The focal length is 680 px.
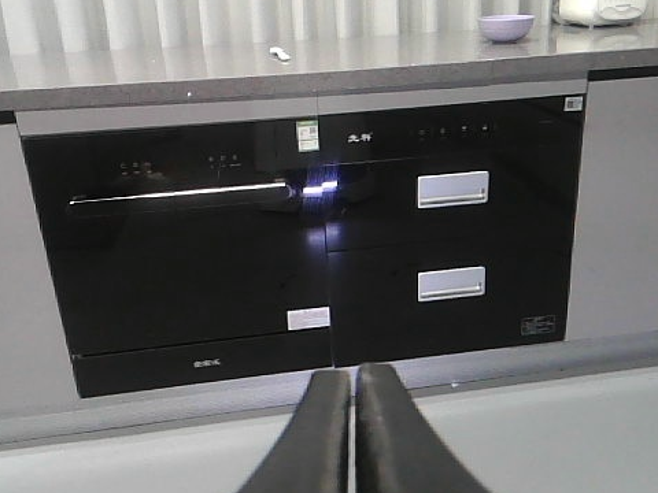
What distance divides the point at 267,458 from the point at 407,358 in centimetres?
160.4

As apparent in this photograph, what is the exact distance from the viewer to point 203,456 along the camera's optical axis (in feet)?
5.059

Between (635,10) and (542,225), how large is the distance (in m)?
0.707

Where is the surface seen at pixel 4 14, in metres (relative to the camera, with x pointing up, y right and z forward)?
(0.616, -0.856, 1.832)

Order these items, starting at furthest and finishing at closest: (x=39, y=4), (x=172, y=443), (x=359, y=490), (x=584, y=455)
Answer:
1. (x=39, y=4)
2. (x=172, y=443)
3. (x=584, y=455)
4. (x=359, y=490)

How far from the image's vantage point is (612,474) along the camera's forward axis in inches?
55.17

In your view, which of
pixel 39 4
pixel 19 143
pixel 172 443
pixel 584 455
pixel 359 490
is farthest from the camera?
pixel 39 4

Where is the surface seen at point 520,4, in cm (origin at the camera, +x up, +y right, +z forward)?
(71.1, 56.1, 198.5)

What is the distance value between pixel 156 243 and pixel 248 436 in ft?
1.663

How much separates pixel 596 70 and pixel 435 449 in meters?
1.502

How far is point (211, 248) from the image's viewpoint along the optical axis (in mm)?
1466

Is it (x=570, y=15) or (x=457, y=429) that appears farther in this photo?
(x=570, y=15)

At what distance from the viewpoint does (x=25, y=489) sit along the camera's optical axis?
1475 mm

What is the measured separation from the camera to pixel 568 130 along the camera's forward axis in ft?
4.832

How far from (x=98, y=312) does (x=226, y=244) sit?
314 millimetres

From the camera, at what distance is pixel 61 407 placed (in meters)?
1.577

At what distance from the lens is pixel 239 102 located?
136.2 centimetres

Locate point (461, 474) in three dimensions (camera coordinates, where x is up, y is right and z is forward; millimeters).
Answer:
(-27, 16, 81)

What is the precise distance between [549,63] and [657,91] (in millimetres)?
262

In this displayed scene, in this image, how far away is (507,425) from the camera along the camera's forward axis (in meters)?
1.572

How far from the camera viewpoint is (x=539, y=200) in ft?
5.024

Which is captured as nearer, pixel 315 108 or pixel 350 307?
pixel 315 108

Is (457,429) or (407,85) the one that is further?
(457,429)
